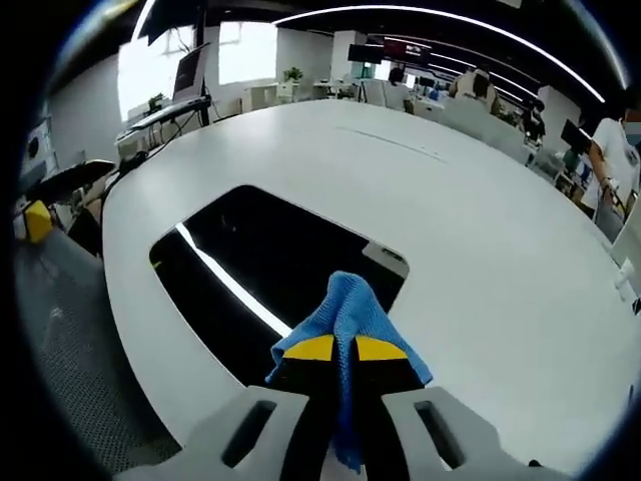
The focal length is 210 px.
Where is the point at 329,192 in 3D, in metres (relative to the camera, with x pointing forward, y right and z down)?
(0.258, -0.003, -0.063)

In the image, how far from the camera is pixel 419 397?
0.053 m

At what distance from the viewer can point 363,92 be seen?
196.3 centimetres

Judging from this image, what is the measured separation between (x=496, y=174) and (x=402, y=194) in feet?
1.289

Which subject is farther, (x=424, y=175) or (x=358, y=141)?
(x=358, y=141)

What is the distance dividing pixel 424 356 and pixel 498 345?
0.251ft

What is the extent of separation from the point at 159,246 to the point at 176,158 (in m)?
0.324

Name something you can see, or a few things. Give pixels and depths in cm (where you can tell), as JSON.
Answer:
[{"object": "mirror", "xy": [260, 271]}, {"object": "white bench", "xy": [481, 220], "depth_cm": 24.5}, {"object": "blue cleaning cloth", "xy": [347, 313], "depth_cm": 11.8}]

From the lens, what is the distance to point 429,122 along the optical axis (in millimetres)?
782

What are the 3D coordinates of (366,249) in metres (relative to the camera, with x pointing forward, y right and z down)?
(0.186, 0.031, 0.005)

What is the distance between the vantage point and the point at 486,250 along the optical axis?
0.664 ft

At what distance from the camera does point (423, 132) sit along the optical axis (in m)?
0.582

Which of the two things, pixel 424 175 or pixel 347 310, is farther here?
pixel 424 175

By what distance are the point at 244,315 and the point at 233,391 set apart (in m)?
0.056

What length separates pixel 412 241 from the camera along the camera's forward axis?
204mm

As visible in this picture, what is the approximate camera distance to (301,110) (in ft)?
2.320

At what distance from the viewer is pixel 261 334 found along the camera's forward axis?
0.125 meters
